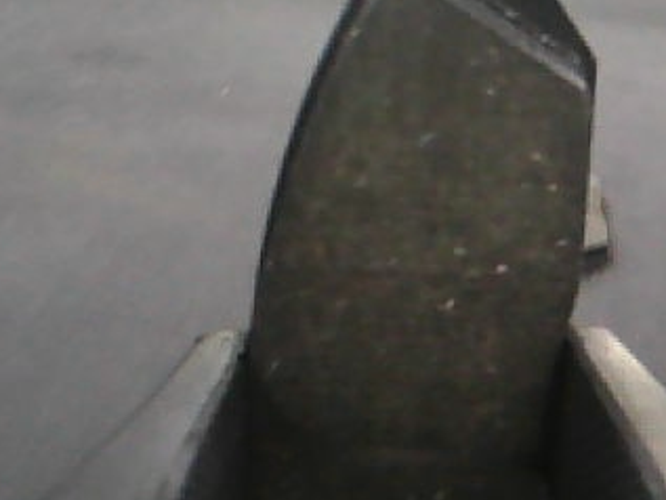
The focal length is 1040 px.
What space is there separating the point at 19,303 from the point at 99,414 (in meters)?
0.111

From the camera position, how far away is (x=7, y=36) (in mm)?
946

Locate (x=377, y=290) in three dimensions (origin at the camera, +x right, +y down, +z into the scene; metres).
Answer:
(0.005, 0.005, 0.123)

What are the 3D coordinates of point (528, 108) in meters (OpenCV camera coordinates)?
(0.023, -0.016, 0.119)

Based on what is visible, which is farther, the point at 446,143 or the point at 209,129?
the point at 209,129

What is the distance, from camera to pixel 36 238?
662mm

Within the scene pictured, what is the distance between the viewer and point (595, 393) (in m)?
0.102

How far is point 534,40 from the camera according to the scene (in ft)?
0.389

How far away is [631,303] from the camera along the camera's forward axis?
1.961ft

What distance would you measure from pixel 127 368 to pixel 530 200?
46.0 cm

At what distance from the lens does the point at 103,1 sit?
40.46 inches

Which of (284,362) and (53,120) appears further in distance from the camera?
(53,120)

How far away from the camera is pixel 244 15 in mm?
997

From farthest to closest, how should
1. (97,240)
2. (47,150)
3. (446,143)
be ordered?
1. (47,150)
2. (97,240)
3. (446,143)

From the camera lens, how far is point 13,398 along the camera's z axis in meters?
0.542

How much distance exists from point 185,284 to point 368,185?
506mm

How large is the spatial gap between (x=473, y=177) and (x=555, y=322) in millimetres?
21

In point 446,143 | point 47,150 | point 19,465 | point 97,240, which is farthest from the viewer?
point 47,150

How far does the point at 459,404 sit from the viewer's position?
0.127m

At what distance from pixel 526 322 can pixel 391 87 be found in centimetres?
3.3

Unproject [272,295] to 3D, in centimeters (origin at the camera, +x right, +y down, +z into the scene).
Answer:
(-0.7, 0.5, 12.6)

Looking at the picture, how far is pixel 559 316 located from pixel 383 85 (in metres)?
0.036

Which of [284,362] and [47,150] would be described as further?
[47,150]
